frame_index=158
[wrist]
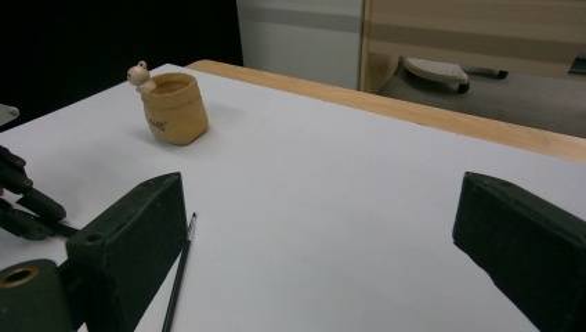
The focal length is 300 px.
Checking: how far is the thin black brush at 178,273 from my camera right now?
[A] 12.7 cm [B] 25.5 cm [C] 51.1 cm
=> [B]
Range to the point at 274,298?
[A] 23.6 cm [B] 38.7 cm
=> [A]
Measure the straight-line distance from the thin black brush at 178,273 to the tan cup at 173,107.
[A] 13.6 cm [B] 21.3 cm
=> [B]
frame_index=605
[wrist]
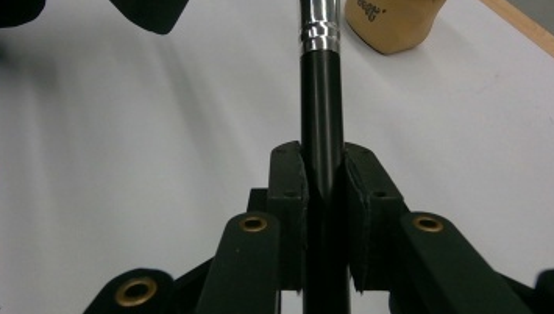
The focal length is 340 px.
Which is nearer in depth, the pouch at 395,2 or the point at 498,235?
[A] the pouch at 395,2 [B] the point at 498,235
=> [B]
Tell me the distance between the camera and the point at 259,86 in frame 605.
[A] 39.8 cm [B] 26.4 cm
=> [B]
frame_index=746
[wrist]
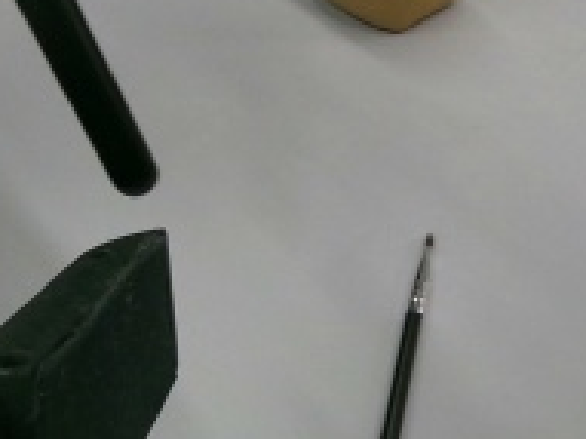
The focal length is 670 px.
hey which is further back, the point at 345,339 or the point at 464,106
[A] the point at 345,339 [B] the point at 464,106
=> [B]
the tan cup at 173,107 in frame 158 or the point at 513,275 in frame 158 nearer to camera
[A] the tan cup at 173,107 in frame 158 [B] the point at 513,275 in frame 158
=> [B]
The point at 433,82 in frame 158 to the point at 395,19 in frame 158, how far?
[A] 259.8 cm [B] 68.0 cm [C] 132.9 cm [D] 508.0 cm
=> [B]
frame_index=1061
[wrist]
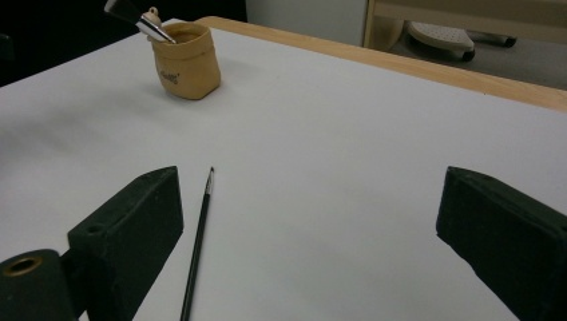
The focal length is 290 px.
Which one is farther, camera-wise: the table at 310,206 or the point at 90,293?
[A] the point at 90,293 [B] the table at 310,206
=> [B]
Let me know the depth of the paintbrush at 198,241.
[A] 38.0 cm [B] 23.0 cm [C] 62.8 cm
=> [B]
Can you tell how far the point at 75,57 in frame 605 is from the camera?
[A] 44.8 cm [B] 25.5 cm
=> [B]
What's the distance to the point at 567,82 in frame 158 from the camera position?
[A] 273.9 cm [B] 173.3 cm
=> [B]
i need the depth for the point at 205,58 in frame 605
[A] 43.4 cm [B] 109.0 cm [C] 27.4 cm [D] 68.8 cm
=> [C]
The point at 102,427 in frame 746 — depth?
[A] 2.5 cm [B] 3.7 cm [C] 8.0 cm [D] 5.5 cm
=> [C]
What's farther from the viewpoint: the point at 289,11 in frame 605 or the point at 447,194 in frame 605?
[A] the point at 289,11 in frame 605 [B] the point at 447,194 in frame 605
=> [A]
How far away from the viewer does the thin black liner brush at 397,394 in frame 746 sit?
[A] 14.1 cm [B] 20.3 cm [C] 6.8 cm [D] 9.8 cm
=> [B]
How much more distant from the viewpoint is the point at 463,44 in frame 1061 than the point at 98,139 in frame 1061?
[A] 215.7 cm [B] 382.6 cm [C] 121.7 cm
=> [C]
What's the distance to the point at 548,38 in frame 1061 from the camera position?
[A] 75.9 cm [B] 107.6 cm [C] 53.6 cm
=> [B]
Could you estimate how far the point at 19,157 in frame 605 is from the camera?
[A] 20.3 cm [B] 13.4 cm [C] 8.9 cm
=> [A]
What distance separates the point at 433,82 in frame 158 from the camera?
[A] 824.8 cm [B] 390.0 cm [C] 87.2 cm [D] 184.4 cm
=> [D]
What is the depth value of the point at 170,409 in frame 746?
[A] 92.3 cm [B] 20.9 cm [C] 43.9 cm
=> [B]
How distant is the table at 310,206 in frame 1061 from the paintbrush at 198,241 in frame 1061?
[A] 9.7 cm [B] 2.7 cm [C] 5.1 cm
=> [A]
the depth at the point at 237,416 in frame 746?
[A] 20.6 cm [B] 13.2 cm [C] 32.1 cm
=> [A]
